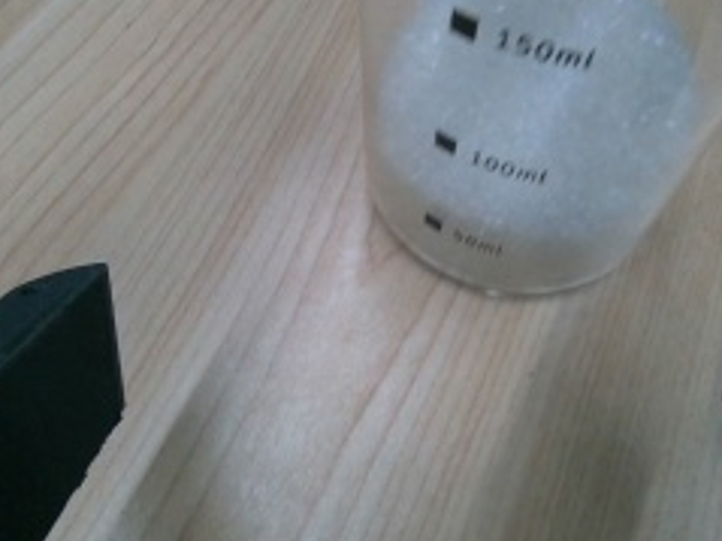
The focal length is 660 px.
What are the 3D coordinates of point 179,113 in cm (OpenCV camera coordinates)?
(-1.8, -1.6, 6.6)

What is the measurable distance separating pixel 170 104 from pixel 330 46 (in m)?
0.018

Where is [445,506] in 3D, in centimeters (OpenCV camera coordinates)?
(0.6, 1.8, 5.0)

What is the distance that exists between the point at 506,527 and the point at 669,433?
1.6 centimetres

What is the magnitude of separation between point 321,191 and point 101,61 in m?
0.029

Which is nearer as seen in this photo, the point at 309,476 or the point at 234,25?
the point at 309,476

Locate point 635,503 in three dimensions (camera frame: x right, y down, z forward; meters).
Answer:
(0.021, 0.018, 0.051)

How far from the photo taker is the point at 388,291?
2.27 inches

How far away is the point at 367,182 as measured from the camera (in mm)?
61

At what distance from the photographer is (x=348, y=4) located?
0.074 meters

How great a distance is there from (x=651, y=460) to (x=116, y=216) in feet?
0.166

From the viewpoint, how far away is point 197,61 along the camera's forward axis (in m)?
0.069

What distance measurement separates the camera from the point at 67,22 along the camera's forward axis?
0.234ft

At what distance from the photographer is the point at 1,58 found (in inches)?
2.71

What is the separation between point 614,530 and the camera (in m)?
0.050

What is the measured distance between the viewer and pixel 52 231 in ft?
0.195

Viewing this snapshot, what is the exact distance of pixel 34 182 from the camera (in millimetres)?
62

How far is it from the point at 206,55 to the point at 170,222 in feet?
0.069

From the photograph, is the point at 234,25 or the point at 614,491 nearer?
the point at 614,491
